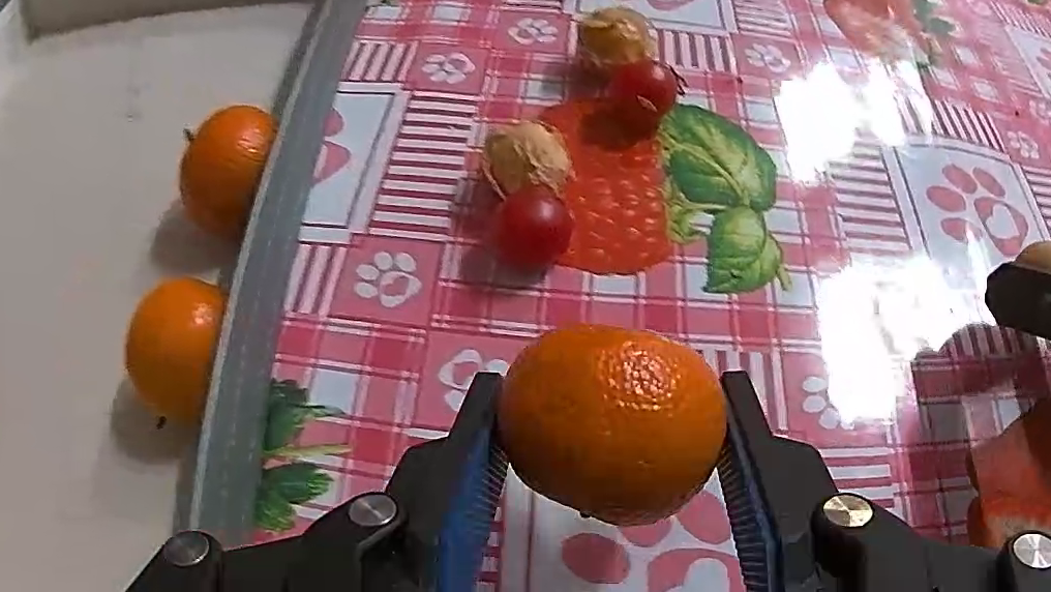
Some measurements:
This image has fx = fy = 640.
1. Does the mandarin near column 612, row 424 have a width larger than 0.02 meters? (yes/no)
yes
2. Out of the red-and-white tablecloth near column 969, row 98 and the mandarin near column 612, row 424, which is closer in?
the mandarin
